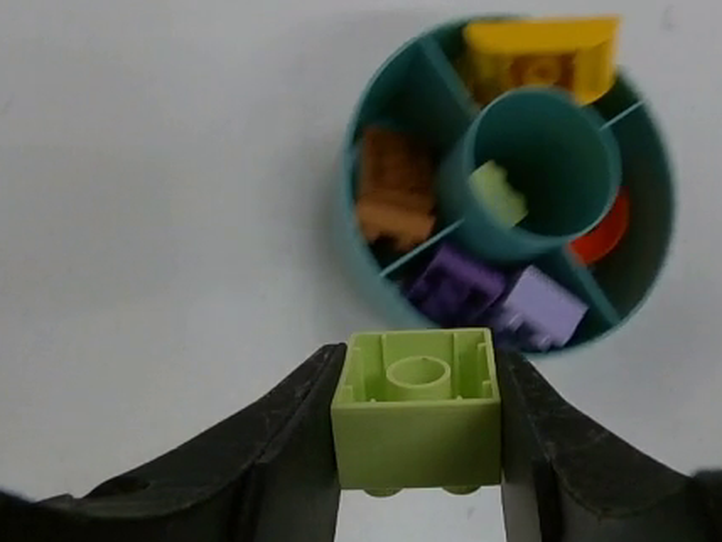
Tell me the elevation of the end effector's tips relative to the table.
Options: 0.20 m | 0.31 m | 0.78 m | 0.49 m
0.20 m
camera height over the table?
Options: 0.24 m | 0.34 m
0.34 m
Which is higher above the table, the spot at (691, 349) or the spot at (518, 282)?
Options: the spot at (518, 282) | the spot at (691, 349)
the spot at (518, 282)
